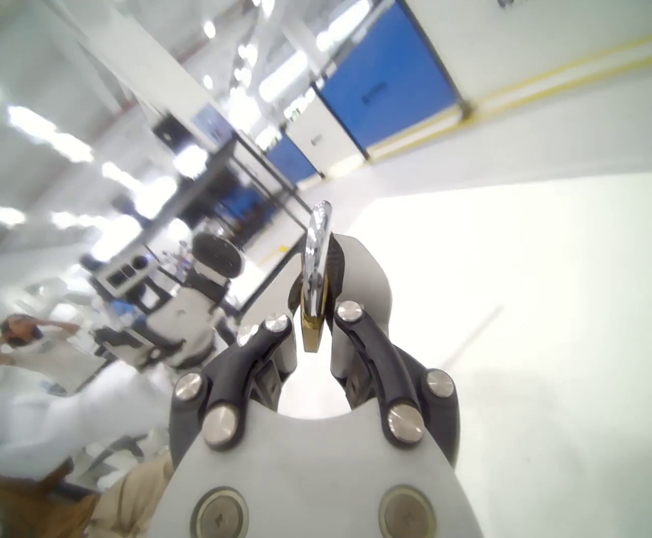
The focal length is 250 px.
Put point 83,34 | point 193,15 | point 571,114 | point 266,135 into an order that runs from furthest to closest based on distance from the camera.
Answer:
point 266,135 > point 193,15 > point 83,34 > point 571,114

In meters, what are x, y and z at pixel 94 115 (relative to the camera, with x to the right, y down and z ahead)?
(-3.565, -2.233, 3.593)

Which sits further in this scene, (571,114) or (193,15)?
(193,15)

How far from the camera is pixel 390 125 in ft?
8.612

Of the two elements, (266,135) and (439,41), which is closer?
(439,41)

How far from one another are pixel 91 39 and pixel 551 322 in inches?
177.29

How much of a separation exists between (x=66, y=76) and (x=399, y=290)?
5361mm

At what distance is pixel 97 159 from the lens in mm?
3889

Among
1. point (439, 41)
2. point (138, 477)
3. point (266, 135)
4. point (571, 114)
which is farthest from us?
point (266, 135)

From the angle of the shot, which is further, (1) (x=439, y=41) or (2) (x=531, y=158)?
(1) (x=439, y=41)

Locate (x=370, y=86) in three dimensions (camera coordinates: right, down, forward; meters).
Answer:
(0.487, -1.709, 2.387)

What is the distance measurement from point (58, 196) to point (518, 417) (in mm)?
6099

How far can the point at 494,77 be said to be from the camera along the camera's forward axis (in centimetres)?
167.1

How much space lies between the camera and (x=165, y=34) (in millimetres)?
3251

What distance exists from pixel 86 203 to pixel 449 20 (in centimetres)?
566.6

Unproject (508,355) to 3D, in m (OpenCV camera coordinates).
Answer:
(0.183, 0.096, 0.229)

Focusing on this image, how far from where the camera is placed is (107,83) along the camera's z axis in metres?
3.459

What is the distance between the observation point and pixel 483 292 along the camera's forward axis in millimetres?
289

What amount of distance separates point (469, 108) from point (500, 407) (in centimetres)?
248.7

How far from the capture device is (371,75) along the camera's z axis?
89.87 inches

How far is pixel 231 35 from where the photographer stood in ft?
11.714

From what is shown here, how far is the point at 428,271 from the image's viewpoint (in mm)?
376

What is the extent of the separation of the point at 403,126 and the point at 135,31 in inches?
132.83
